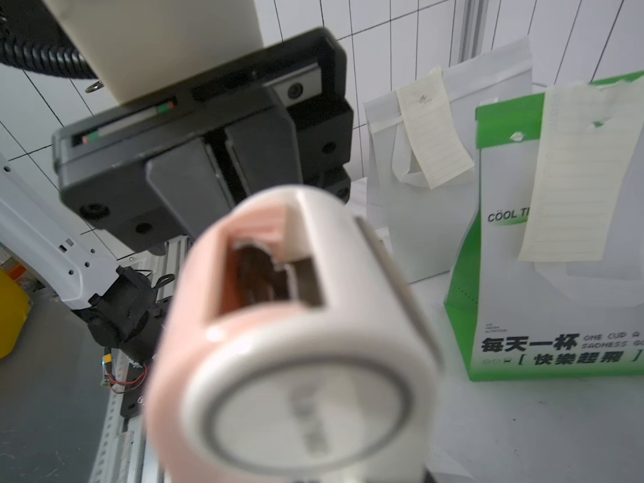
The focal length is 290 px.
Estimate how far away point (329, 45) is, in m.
0.104
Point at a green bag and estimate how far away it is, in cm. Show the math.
Pixel: (574, 327)
Edges: (588, 84), (588, 376)
Size in pixels = 376 − 84 = 292 px
Physical size ≈ 27.1 cm
Depth = focal length × physical size ÷ size in pixels = 290 × 27.1 ÷ 292 = 26.9 cm
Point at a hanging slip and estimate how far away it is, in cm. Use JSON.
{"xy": [432, 136], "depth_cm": 39.1}
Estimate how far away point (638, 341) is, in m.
0.281
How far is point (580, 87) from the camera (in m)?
0.219
